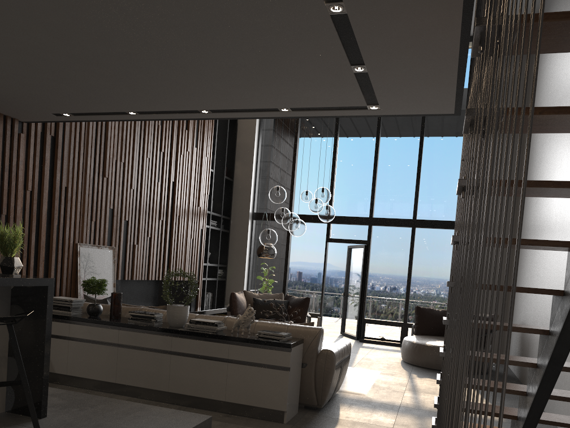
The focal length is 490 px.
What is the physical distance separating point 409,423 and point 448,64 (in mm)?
3020

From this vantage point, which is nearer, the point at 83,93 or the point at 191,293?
the point at 83,93

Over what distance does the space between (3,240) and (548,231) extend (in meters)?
5.87

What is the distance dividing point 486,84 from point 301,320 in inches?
287

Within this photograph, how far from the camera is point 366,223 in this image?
10.1 m

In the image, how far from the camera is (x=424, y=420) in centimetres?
444

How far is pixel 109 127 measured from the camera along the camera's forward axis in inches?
263

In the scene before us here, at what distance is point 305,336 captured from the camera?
14.7ft

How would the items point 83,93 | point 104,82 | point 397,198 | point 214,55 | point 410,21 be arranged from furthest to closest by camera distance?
point 397,198, point 83,93, point 104,82, point 214,55, point 410,21

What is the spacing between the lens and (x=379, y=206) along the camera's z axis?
33.4 ft

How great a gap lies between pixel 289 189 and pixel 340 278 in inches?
699

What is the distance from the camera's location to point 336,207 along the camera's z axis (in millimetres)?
10460

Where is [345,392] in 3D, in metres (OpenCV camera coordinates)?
(0.68, 1.99, 5.33)

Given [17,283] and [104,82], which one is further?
[104,82]

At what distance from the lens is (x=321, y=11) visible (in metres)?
2.72

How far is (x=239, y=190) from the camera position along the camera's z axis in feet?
35.7

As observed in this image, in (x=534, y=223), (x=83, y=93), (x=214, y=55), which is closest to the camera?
(x=214, y=55)

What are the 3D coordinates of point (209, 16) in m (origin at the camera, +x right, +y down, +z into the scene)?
(-0.41, -1.04, 2.87)

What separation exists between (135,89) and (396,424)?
360 cm

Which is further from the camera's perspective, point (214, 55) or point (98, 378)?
point (98, 378)

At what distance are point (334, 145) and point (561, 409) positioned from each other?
7051mm

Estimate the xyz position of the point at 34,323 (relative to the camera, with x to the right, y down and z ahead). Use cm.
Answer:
(-162, 70, 312)

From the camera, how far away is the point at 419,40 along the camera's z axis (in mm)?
2938
